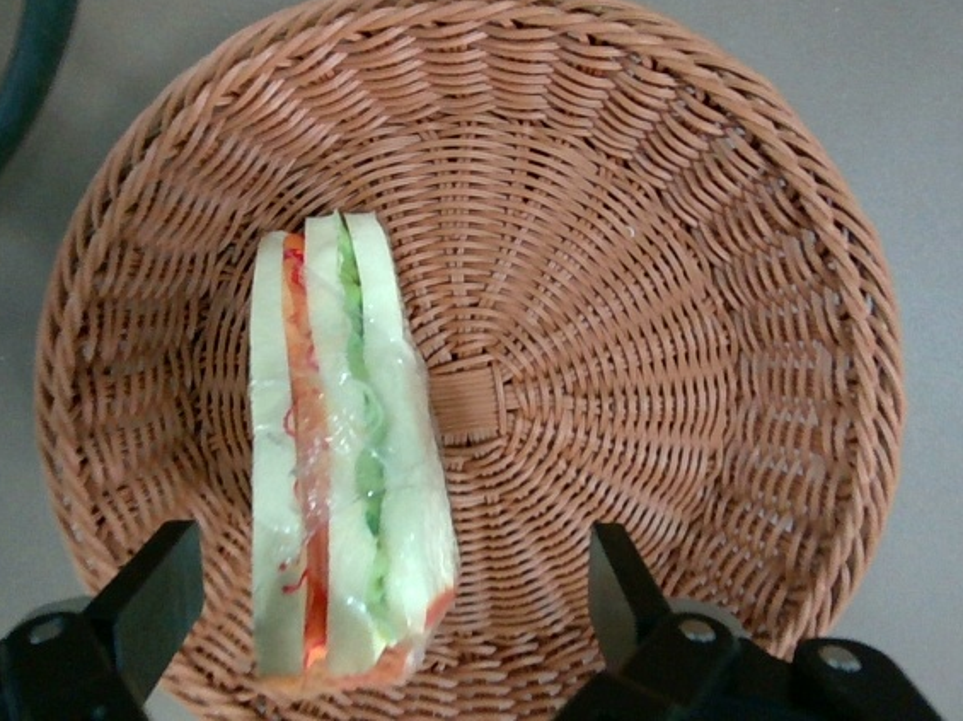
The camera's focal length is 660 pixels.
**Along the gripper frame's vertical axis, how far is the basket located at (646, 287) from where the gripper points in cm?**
Target offset 5.0 cm up.

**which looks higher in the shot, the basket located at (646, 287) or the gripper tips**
The basket located at (646, 287) is higher in the shot.

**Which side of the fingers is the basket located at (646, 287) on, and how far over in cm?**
Looks like 8.8 cm to the right.

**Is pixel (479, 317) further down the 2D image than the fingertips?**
No.

